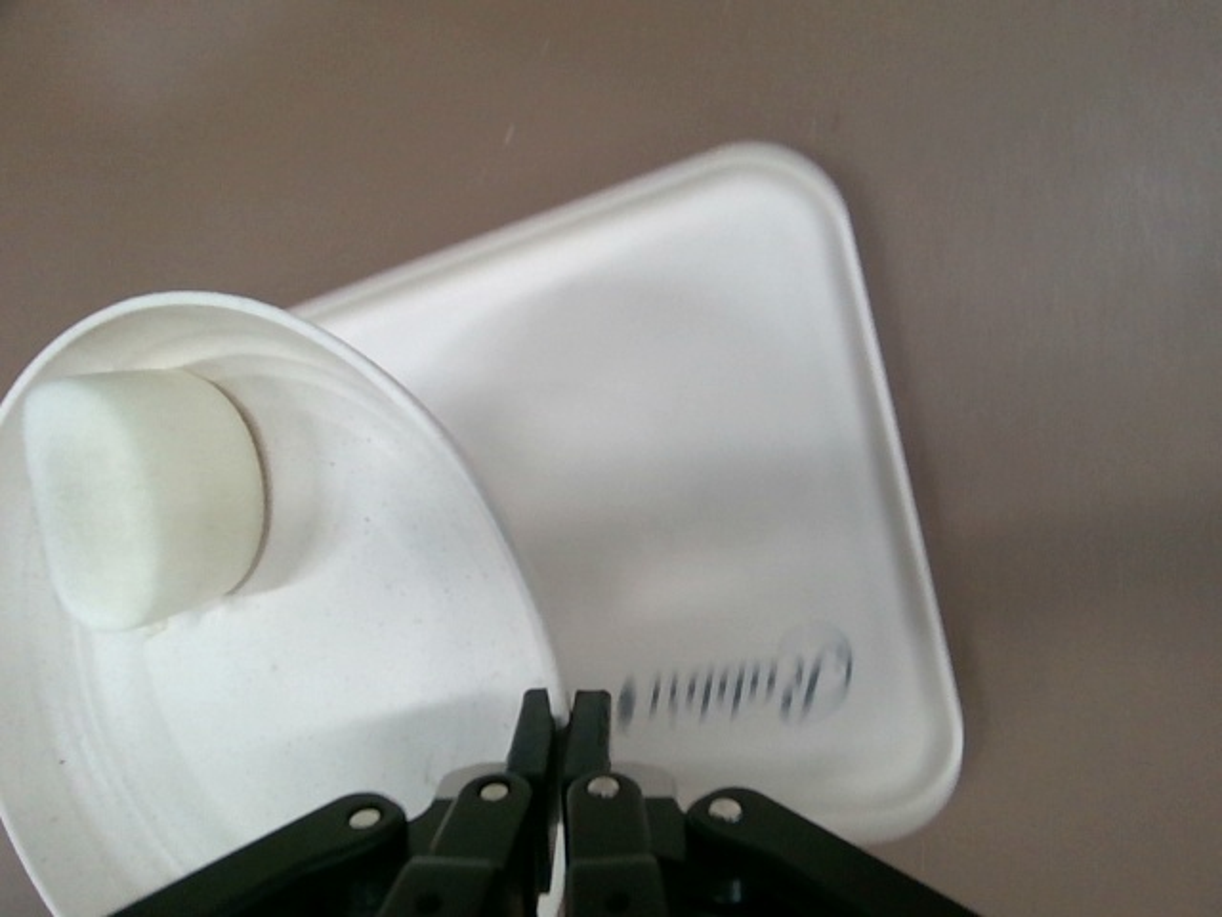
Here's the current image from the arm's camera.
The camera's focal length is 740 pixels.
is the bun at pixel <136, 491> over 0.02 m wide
Yes
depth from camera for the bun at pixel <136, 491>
161 mm
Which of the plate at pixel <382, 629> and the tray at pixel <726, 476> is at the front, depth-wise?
The plate
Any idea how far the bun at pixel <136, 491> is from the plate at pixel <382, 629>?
62 mm
